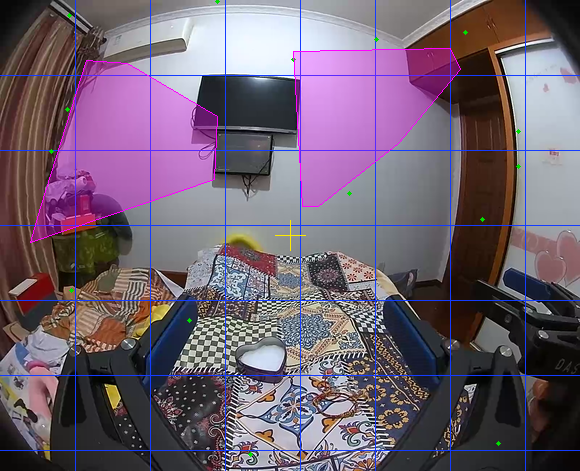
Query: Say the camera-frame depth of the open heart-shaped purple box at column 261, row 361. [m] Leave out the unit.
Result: 0.37
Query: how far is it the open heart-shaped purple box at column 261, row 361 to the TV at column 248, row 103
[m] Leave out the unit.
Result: 1.51
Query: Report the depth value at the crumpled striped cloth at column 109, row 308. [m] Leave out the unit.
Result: 0.68
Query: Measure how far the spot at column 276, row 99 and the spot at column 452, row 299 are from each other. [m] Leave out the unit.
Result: 2.36
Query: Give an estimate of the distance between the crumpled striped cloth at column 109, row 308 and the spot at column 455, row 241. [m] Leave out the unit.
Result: 2.71
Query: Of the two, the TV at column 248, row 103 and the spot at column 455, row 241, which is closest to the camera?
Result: TV at column 248, row 103
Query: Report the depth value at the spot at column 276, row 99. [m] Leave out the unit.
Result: 1.36
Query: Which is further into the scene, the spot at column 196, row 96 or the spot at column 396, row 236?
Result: spot at column 396, row 236
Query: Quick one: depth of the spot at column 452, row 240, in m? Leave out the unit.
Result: 1.87
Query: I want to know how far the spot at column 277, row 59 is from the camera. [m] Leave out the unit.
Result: 1.33
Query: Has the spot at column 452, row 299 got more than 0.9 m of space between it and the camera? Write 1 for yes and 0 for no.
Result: 1
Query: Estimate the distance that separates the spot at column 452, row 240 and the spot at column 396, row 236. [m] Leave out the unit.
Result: 0.74
